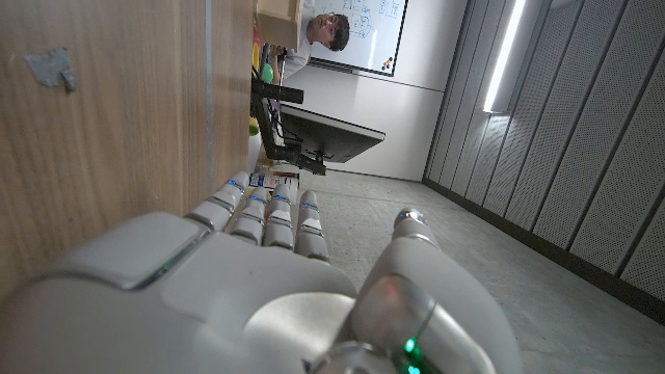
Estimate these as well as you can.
**The point at (245, 44) is how far from the camera, in millimetres? No need to be exact. Reply in plain English.**
Judging by eye, the point at (245, 44) is 472 mm from the camera.

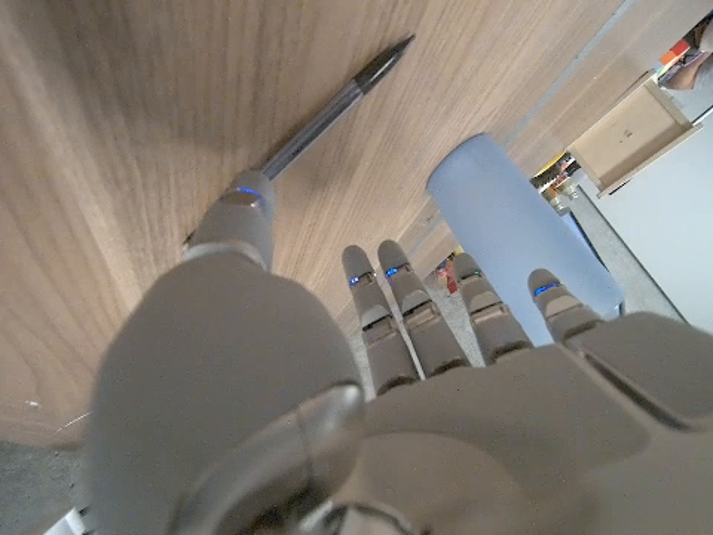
**The point at (51, 406) is how far from the camera, in millimetres? No need to be exact. Reply in plain English.**
Judging by eye, the point at (51, 406) is 250 mm from the camera.

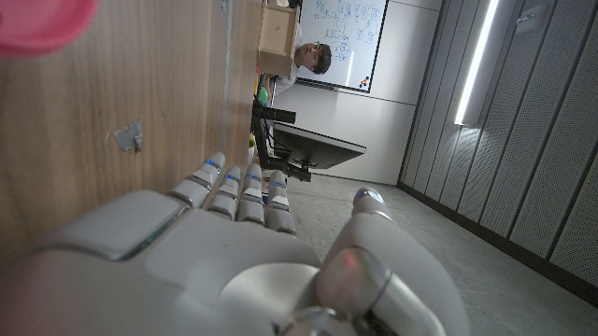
**The point at (439, 55) is how far from the camera, in millimetres? No need to be exact. Reply in plain English.**
Judging by eye, the point at (439, 55) is 2057 mm from the camera.

